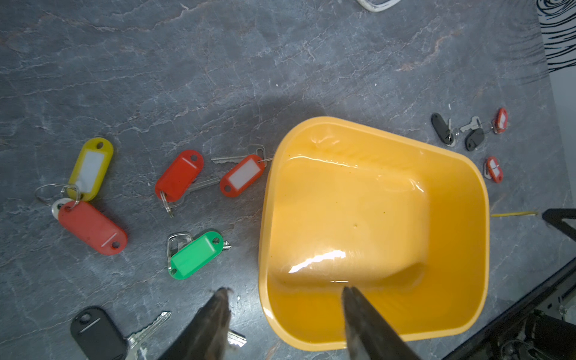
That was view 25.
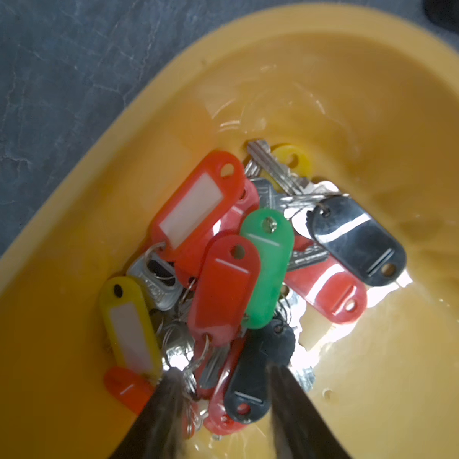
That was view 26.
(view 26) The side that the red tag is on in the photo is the right.
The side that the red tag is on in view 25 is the left.
